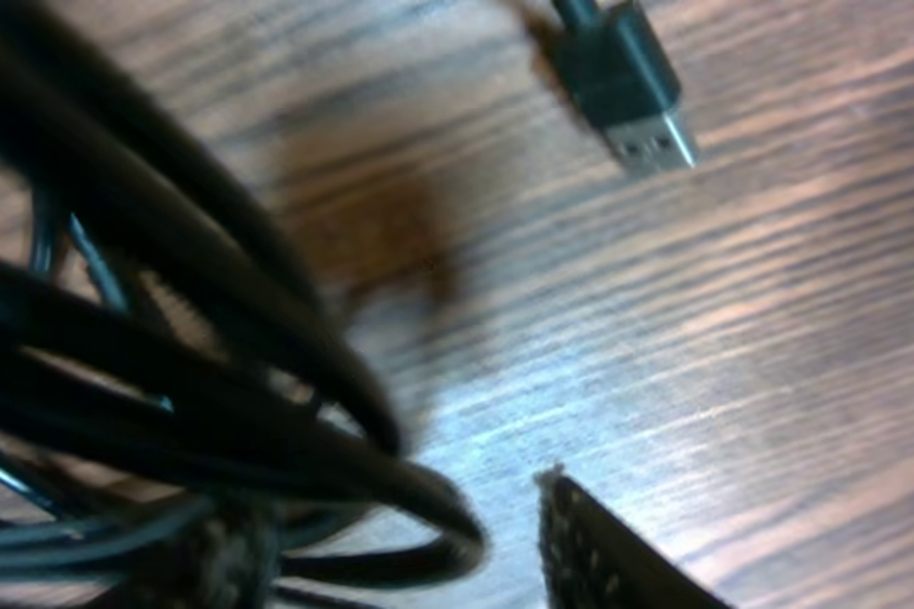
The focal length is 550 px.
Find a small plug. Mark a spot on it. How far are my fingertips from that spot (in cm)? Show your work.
Where the fingertips would meet: pixel (412, 500), depth ≈ 9.5 cm
Small plug: pixel (616, 75), depth ≈ 8.5 cm
Ahead = object depth - fingertip depth = 8.5 - 9.5 = -1.0 cm
Right of the fingertips ≈ 3.2 cm
Down from the fingertips ≈ -6.9 cm
Total distance = √(ahead² + right² + down²) = √((-1.0)² + 3.2² + (-6.9)²) = 7.7 cm
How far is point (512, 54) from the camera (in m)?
0.10
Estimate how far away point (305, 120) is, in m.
0.10
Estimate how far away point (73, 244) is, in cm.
10.0
